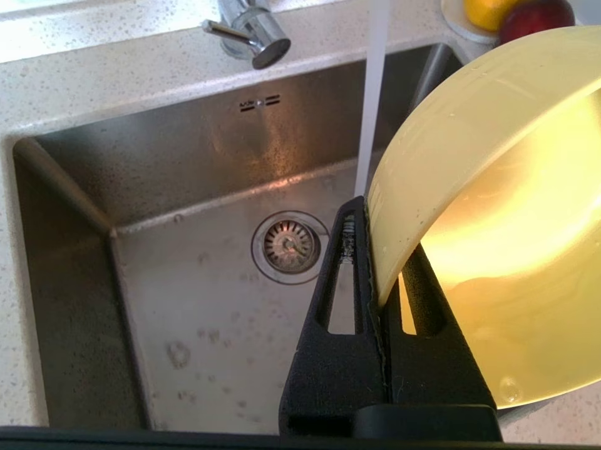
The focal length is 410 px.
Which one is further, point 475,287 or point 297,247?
point 297,247

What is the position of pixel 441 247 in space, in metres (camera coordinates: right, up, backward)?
(0.061, -0.010, -0.170)

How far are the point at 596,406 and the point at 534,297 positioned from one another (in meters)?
0.258

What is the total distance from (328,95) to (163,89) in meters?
0.191

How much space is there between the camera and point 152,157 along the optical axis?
48.3 centimetres

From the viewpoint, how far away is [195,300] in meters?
0.571

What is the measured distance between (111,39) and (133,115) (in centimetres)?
9.8

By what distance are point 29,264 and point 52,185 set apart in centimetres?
11.7

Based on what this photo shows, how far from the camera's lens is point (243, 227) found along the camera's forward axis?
0.607m

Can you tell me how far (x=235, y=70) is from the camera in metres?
0.453

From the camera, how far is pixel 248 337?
0.551 meters

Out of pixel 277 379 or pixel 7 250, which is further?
pixel 277 379

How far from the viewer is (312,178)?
2.055 feet

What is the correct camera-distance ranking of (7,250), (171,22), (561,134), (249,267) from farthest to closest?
(249,267), (171,22), (7,250), (561,134)

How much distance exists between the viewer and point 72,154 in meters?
0.447

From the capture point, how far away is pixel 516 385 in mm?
143

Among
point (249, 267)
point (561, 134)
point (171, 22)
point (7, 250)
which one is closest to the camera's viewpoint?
point (561, 134)

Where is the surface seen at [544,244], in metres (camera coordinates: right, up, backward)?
(0.102, -0.008, -0.162)

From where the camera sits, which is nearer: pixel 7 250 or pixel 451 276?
pixel 451 276

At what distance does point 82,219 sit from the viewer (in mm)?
489

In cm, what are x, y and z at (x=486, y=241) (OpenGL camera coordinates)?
(7.9, -0.7, -16.7)

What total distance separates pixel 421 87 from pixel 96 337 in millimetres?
496

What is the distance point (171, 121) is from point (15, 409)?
29.8 centimetres
